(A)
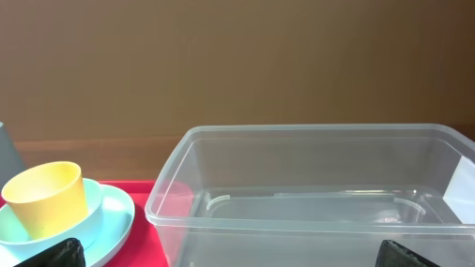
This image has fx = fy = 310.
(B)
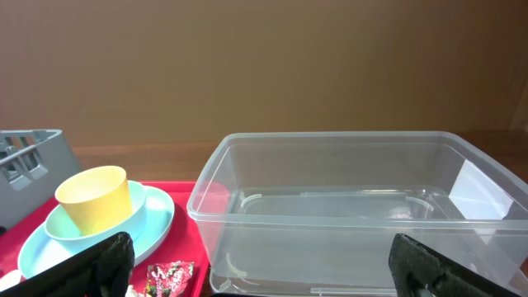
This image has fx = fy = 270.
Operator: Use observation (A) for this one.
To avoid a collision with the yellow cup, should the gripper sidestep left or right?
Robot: Right
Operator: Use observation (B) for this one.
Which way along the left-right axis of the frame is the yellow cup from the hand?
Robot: Left
